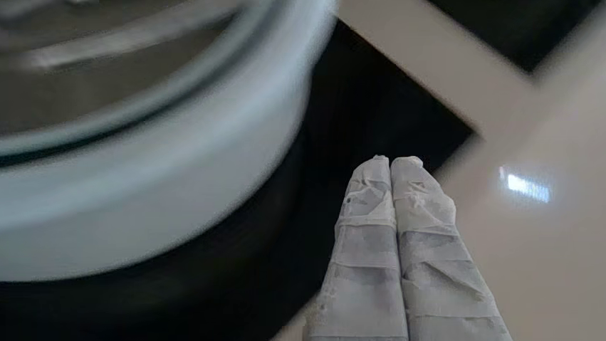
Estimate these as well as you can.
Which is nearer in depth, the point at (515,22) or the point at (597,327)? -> The point at (597,327).
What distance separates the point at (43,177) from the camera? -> 19.0 centimeters.
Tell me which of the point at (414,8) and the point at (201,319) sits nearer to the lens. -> The point at (201,319).
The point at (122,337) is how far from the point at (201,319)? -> 4.4 centimeters.
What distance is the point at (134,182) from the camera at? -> 19.9 centimeters.
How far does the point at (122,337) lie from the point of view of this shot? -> 27.3 centimeters.
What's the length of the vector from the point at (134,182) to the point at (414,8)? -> 33.3 centimeters.
